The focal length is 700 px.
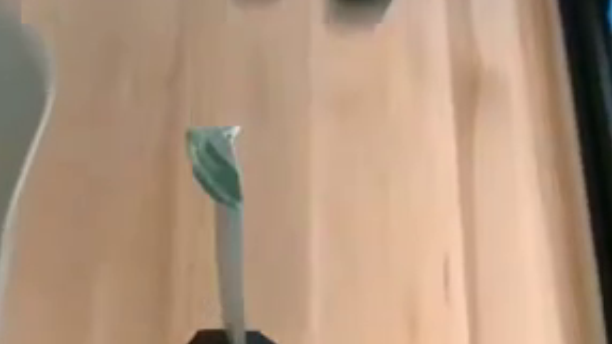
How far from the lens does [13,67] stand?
0.171 meters

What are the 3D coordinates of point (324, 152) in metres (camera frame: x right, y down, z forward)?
(0.007, -0.008, 0.321)

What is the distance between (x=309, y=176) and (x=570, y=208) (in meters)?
0.171

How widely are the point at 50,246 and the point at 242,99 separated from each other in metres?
0.112

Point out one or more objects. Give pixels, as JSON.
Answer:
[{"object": "long pale green strip", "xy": [230, 221]}]

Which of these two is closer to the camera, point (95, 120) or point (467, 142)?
point (95, 120)

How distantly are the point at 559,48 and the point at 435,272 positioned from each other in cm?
19.6

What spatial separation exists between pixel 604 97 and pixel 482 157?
10.0cm

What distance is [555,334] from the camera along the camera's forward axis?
0.364 metres

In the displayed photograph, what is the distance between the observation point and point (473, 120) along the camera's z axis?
38.8 cm

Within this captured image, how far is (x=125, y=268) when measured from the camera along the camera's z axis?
24.5 cm

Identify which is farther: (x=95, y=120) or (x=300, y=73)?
(x=300, y=73)

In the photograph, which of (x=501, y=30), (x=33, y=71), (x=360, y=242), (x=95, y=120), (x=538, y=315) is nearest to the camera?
(x=33, y=71)

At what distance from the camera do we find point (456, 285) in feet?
1.108

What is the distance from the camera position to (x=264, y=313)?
0.273 m

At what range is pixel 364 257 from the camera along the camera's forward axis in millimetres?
313

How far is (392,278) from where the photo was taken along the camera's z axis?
31.7cm

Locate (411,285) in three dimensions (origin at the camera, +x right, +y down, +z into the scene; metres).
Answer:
(0.046, 0.052, 0.322)
